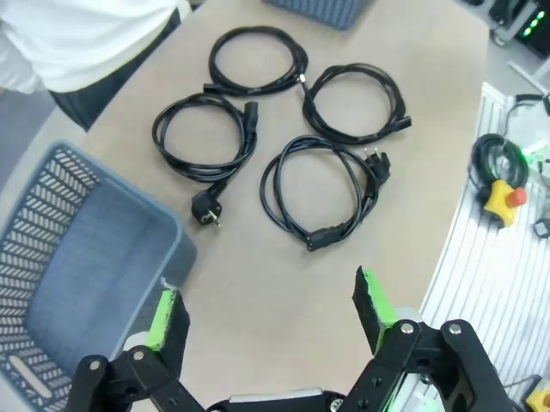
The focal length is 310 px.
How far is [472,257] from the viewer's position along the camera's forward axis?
571mm

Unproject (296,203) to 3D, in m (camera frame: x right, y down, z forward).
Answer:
(0.028, -0.009, 0.436)

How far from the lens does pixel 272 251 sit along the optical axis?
41.7cm

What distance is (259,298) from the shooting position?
40.0cm

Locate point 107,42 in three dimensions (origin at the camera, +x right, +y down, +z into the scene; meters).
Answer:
(-0.288, -0.287, 0.422)

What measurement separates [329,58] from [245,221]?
32.9cm

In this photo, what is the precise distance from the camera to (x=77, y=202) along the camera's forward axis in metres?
0.41

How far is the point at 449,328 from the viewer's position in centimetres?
9.1

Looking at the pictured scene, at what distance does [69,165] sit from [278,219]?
0.30 meters

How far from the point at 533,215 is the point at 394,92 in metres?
0.51

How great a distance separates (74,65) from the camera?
417 mm

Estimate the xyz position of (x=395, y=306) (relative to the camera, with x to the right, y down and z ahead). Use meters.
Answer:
(0.166, 0.135, 0.401)

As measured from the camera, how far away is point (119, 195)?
42.3 cm

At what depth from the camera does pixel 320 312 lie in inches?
15.63

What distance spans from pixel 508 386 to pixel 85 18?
3.586 ft

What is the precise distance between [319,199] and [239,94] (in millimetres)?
212

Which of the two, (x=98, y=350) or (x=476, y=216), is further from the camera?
(x=476, y=216)

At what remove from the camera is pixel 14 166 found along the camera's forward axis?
128.2 cm

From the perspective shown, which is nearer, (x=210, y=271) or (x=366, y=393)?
(x=366, y=393)

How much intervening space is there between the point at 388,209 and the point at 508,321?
448 mm

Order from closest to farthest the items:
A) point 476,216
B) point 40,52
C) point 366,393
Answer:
point 366,393, point 40,52, point 476,216

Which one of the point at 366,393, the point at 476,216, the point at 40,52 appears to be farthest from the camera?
the point at 476,216

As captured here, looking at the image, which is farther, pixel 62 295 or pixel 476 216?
pixel 476 216
